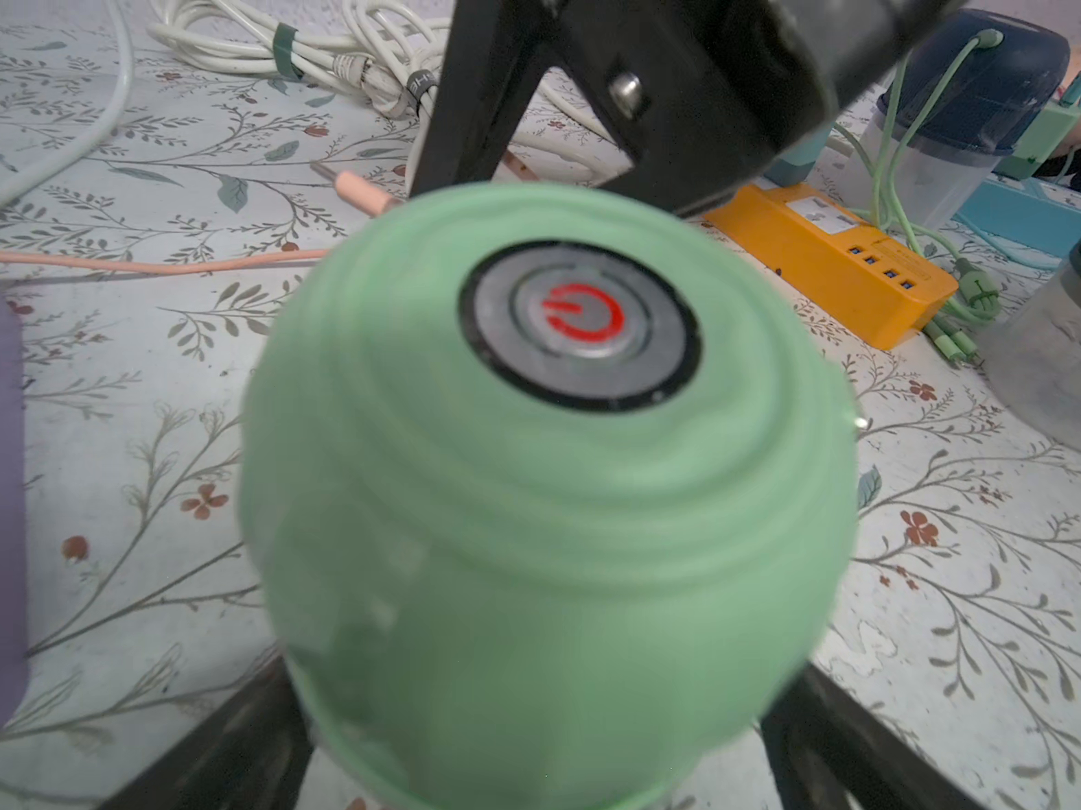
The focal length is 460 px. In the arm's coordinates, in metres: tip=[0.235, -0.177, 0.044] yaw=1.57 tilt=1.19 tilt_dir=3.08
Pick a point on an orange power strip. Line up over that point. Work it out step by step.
Orange power strip: at (833, 255)
Where the gripper would land: (533, 706)
Gap right in the picture ≈ 0.158 m
Gap up in the picture ≈ 0.198 m
Picture right, in the arm's axes = (cos(yaw), sin(yaw)) = (cos(1.57), sin(1.57)) = (0.001, 1.000)
Picture up, in the arm's axes = (-sin(yaw), cos(yaw)) = (-1.000, 0.001)
Move = gap right · picture right + gap up · picture up = 0.158 · (0.001, 1.000) + 0.198 · (-1.000, 0.001) = (-0.198, 0.158) m
New position = tip + move = (0.235, -0.177) + (-0.198, 0.158) = (0.037, -0.019) m
Distance to move = √((-0.198)² + 0.158²) = 0.253 m
Already lined up (within 0.02 m)? 0.253 ≥ 0.02, so no
